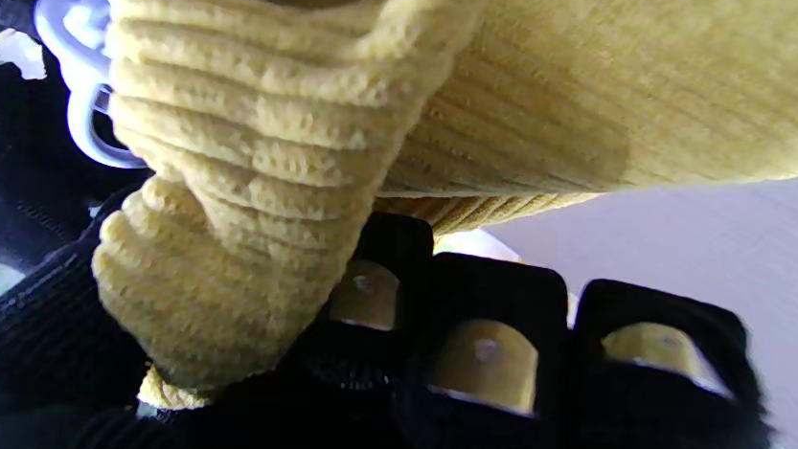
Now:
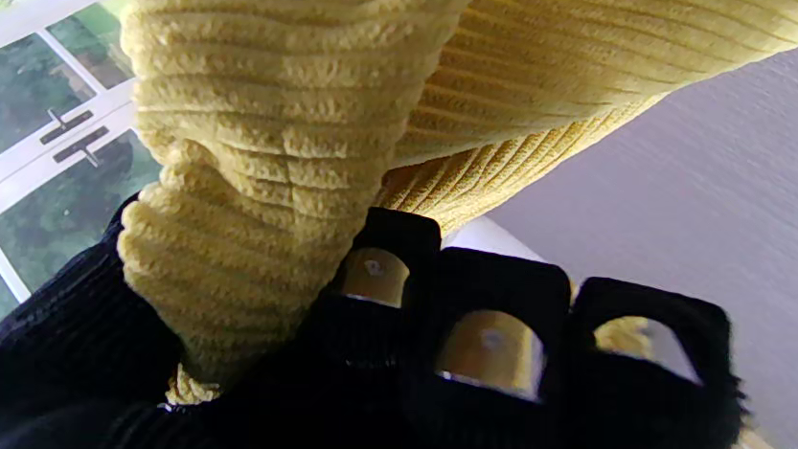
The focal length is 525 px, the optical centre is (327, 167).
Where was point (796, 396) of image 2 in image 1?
out of view
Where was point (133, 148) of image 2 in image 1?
hidden
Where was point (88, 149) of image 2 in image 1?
hidden
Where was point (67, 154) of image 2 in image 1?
hidden
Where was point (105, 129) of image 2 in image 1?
hidden
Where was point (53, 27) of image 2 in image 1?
hidden
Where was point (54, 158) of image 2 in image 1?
hidden
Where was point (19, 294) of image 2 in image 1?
out of view
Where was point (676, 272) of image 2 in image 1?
out of view
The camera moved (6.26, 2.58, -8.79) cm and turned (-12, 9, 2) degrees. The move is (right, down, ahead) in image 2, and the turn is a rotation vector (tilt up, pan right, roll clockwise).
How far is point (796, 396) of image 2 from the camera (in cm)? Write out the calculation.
Match in image 1: out of view, so can't triangulate
Estimated depth ~ 38.1 cm
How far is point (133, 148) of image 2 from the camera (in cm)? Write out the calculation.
Match in image 1: hidden, so can't triangulate
Estimated depth ~ 63.6 cm
